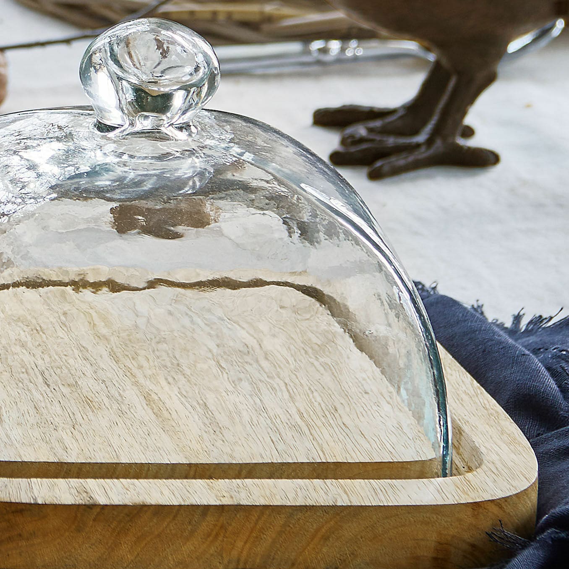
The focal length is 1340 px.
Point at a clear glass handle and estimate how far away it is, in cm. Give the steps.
Pixel: (148, 75)
Edges: (82, 82), (217, 69)
Span in pixels = √((217 - 82)² + (82 - 69)²) = 136 px
Physical span ≈ 4.9 cm
Depth = focal length · physical span / span in pixels = 1340 · 4.9 / 136 = 48.3 cm
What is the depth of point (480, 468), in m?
0.478
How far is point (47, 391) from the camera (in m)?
0.501
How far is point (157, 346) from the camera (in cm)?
51.1
